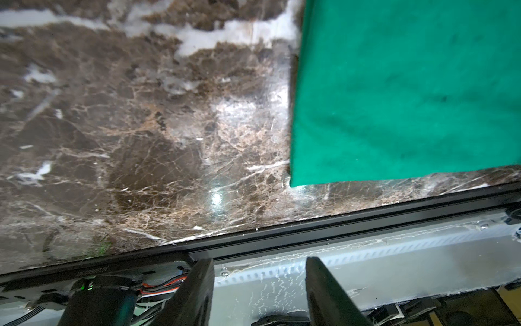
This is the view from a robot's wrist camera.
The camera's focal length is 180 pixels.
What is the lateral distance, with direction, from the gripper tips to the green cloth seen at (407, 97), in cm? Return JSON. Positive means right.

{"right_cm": 9.1}

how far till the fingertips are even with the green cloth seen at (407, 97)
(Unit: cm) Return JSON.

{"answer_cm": 5.3}

